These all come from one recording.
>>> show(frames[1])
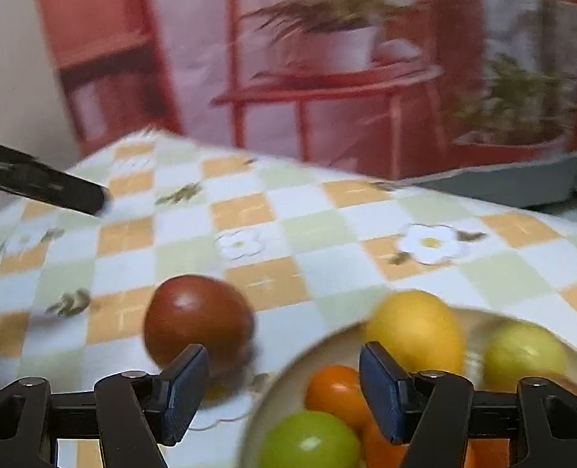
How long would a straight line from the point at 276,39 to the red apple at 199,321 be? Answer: 27.2 inches
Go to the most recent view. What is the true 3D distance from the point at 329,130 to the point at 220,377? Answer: 28.4 inches
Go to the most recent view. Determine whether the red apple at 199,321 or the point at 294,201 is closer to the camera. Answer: The red apple at 199,321
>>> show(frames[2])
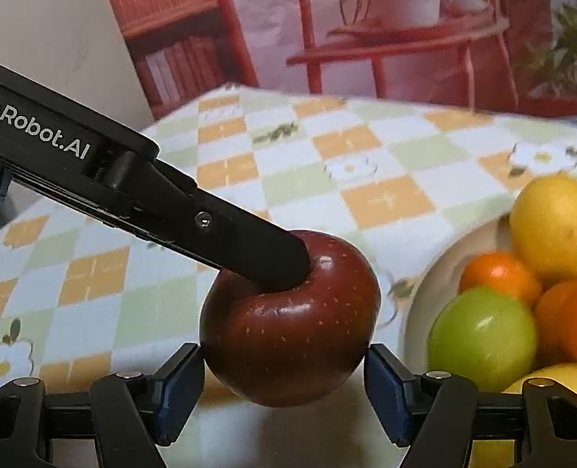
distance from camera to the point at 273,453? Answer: 7.4 inches
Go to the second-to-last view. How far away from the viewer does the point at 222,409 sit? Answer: 10.0 inches
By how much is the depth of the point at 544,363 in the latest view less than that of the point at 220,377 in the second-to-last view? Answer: 4.4 inches
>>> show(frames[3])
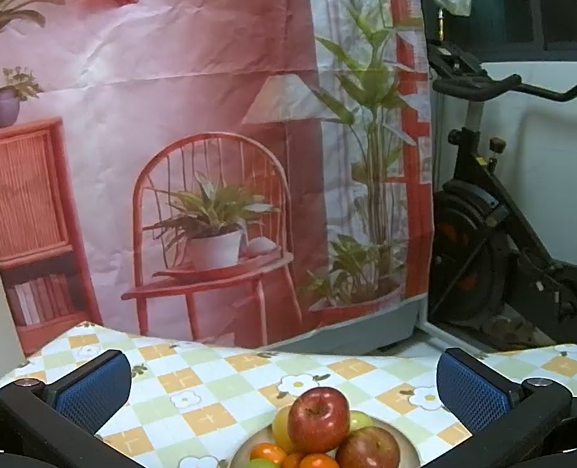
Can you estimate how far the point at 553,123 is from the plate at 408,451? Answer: 52.4 inches
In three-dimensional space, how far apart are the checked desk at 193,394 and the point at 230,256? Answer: 23.2 inches
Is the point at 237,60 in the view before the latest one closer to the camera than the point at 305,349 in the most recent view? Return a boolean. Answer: True
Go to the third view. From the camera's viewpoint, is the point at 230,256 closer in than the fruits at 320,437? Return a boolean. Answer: False
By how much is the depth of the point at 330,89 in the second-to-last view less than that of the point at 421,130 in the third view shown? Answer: 19.6 inches
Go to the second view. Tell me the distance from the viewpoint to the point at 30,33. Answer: 39.3 inches
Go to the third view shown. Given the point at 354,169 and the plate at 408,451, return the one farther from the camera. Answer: The point at 354,169
